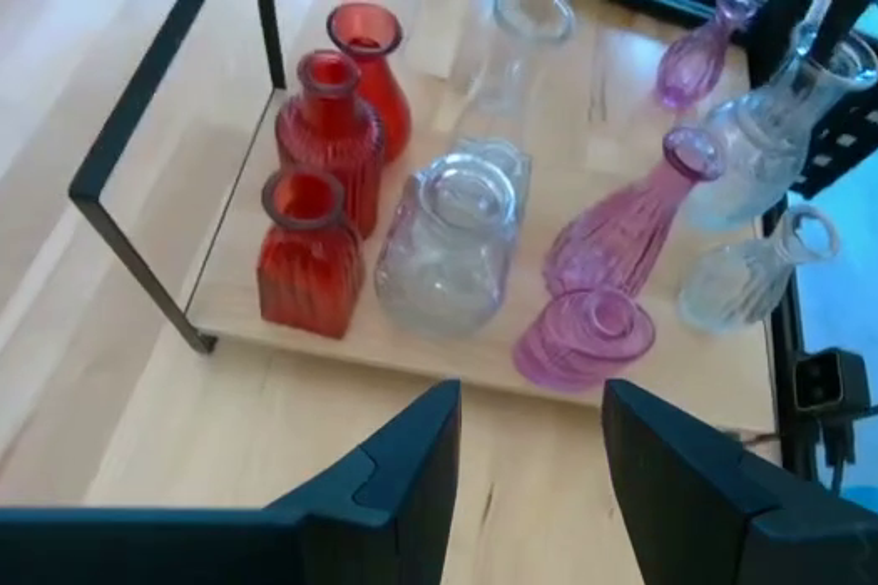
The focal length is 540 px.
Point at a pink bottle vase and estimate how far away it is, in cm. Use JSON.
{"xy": [693, 61], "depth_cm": 52.4}
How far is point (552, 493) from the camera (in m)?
0.377
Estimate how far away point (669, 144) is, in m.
0.270
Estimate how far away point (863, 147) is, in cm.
73.1
